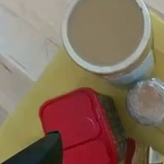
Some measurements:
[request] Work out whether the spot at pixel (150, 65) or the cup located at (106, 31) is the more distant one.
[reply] The spot at pixel (150, 65).
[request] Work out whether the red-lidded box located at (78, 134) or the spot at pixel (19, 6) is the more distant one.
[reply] The spot at pixel (19, 6).
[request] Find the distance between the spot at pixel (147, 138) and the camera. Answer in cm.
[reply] 28 cm.
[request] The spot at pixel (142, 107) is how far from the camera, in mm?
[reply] 226 mm.
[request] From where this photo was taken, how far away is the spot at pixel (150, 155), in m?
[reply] 0.22 m.
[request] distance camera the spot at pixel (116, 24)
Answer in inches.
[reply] 7 in.
